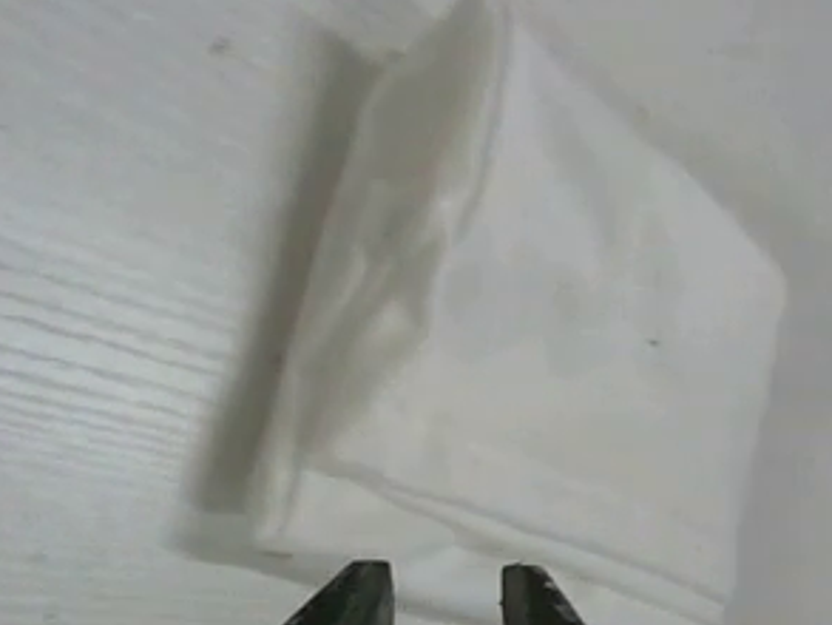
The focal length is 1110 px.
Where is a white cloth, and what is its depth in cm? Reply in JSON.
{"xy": [532, 345], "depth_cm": 25.1}
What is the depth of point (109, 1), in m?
0.204
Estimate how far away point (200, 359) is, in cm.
21.7
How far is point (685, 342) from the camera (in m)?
0.298
